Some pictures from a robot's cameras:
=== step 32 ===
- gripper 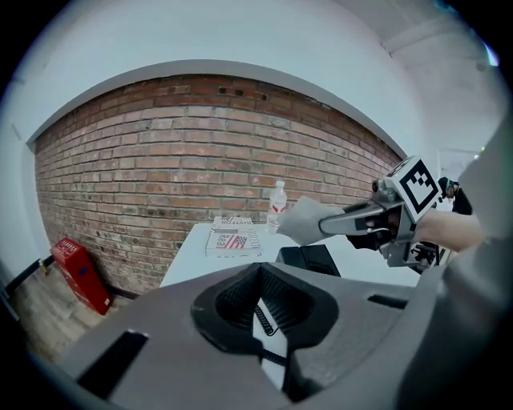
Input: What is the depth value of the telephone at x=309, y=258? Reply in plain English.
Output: Depth: 23.3 cm.
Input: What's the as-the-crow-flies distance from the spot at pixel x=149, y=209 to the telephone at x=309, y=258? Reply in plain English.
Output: Looks like 68.8 cm.
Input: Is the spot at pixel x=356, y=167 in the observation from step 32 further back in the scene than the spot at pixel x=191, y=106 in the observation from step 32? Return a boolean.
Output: True
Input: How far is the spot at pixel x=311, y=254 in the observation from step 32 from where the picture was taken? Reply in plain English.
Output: It's roughly 24.1 cm from the lens.
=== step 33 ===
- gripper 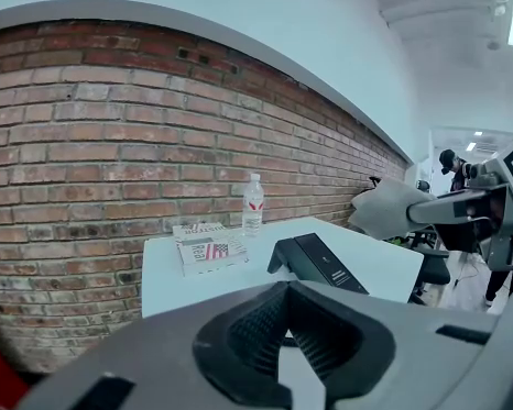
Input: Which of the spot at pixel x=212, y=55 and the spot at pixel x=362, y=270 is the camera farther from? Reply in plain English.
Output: That's the spot at pixel x=212, y=55.
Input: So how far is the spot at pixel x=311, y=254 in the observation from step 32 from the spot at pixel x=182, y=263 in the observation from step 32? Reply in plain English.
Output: About 33.2 cm apart.
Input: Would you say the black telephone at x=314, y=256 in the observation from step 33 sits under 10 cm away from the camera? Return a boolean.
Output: False
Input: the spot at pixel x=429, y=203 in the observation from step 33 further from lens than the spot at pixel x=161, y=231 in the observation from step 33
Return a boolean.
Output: False
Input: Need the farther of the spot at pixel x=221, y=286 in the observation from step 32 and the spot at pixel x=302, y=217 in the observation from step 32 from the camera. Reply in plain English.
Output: I think the spot at pixel x=302, y=217 in the observation from step 32.
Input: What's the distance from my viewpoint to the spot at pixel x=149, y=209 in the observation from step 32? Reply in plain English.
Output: Roughly 47.7 cm from the viewpoint.
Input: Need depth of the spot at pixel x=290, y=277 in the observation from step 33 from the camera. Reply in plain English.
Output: Roughly 37.7 cm from the viewpoint.
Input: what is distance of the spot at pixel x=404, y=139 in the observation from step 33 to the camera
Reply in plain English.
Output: Maybe 134.5 cm.
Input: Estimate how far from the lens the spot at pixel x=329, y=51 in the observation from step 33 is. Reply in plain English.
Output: The camera is 56.2 cm from the spot at pixel x=329, y=51 in the observation from step 33.
